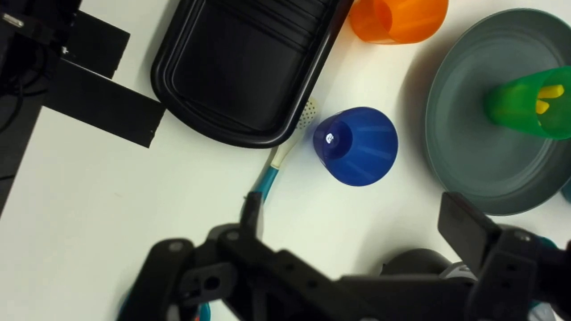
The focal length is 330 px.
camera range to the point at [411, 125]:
16.8 inches
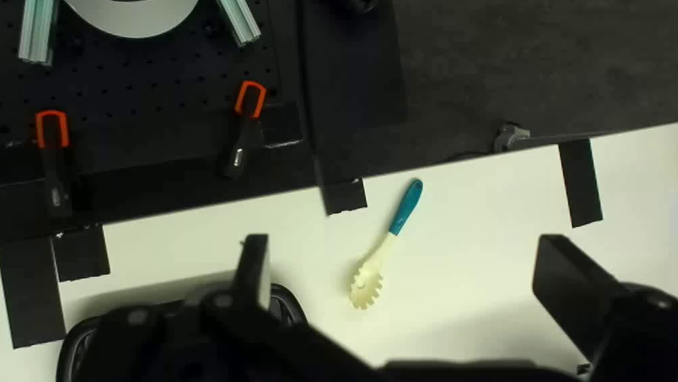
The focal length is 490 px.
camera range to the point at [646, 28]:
64.7 inches
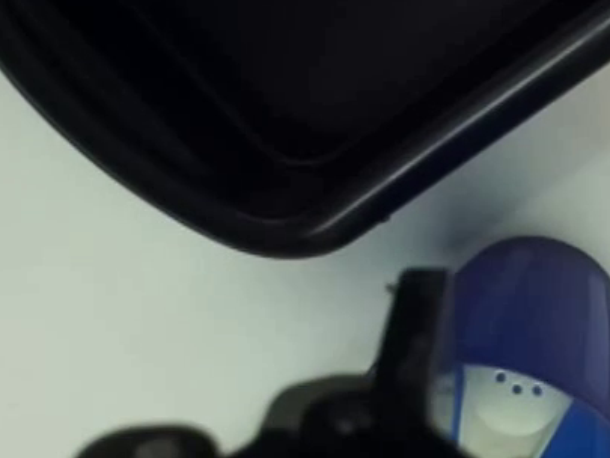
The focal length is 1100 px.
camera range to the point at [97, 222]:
14.5 inches
